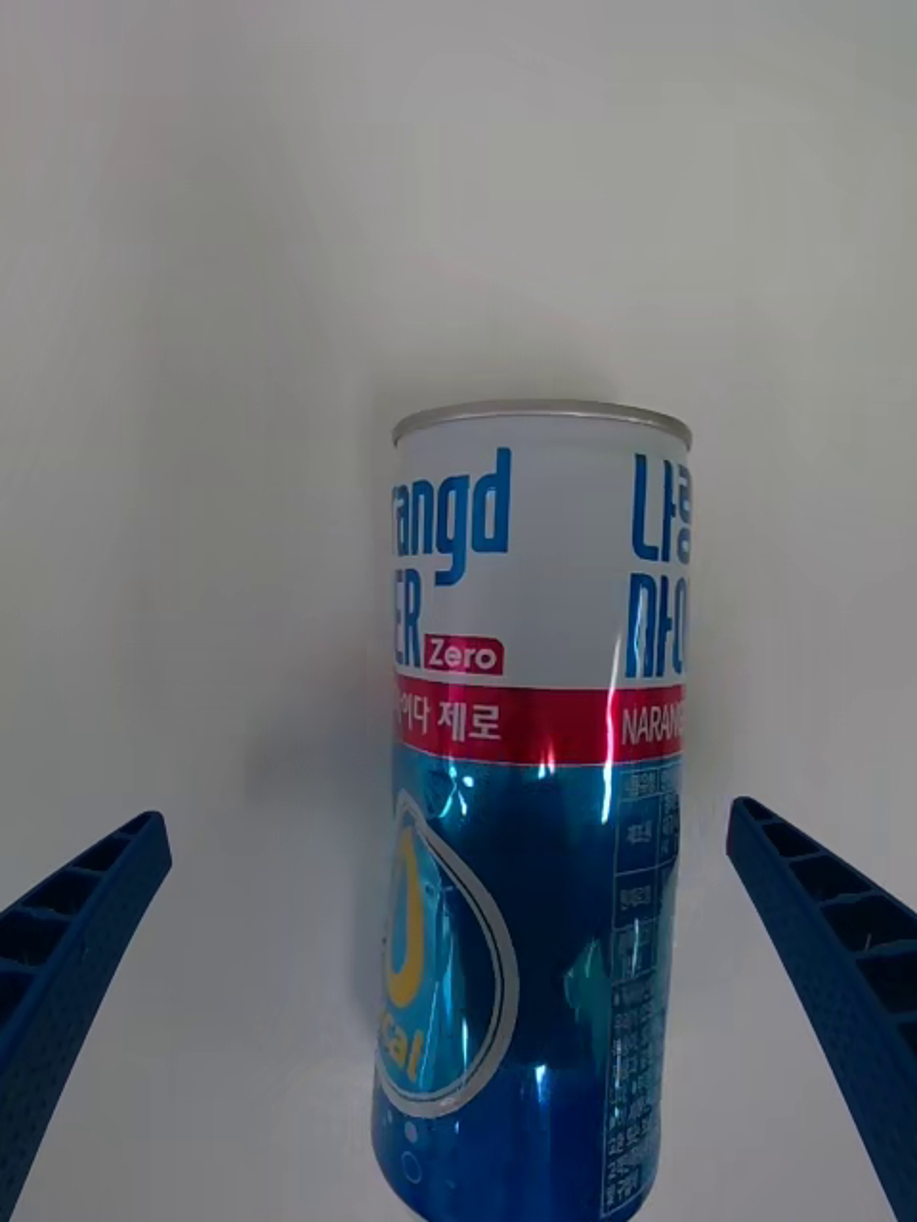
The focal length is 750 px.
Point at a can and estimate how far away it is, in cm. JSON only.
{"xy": [535, 821], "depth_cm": 11.1}
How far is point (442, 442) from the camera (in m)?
0.115
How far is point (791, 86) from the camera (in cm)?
16.9
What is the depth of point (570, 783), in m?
0.111
